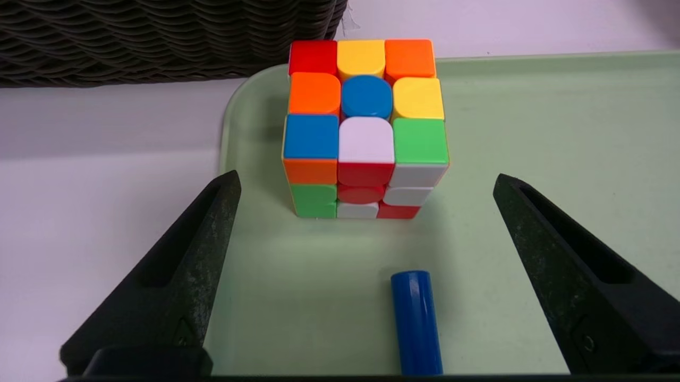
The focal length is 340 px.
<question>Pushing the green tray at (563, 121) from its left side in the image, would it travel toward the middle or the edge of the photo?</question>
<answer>The edge.</answer>
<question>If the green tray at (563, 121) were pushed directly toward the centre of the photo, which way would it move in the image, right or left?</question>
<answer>Left.</answer>
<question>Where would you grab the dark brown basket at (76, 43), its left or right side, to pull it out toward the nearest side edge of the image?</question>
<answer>Left.</answer>
